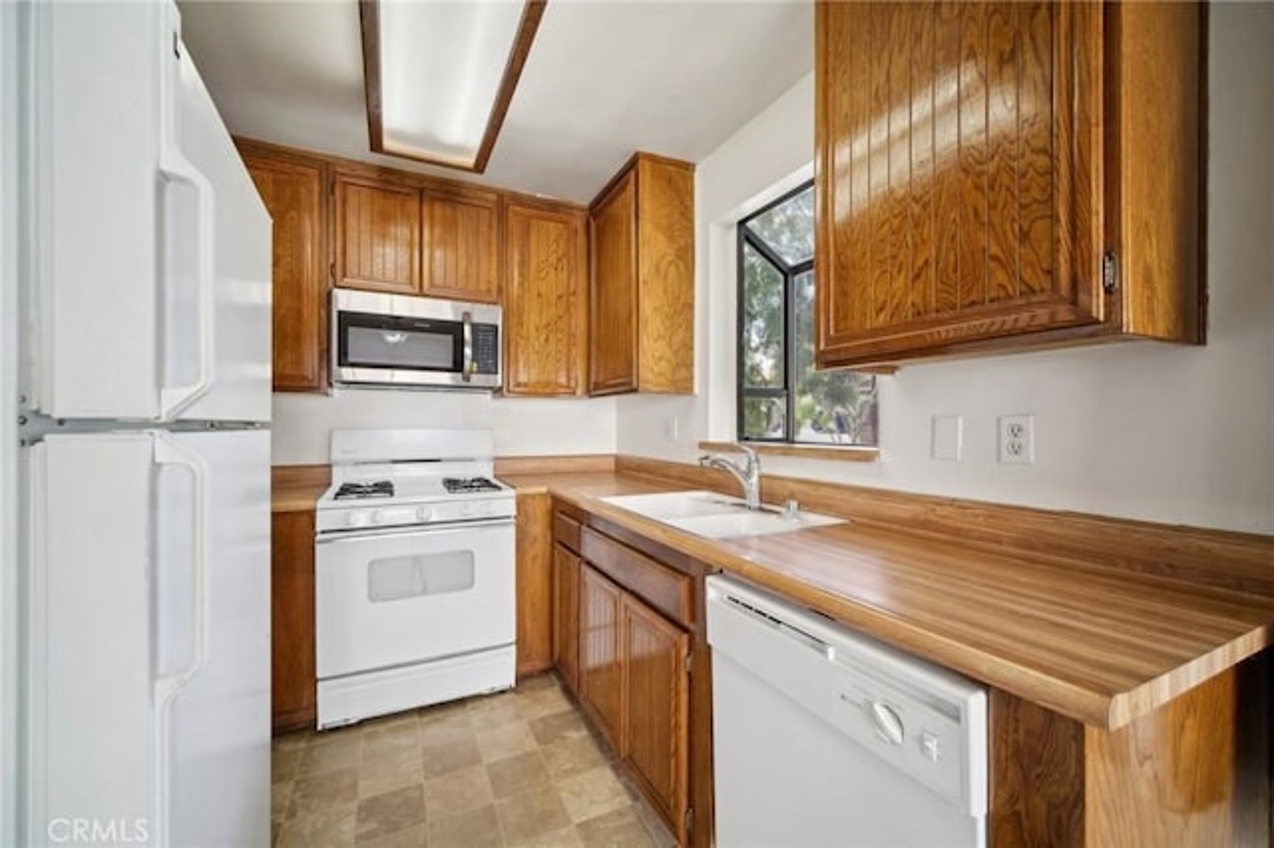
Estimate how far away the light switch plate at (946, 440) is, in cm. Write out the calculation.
Edges: (946, 415), (946, 460)
Actual size ≈ 11.5 cm
Size in the image = 460 − 415 = 45 px
Focal length ≈ 510 px
Depth = focal length × actual size / size in the image = 510 × 11.5 / 45 = 130.3 cm
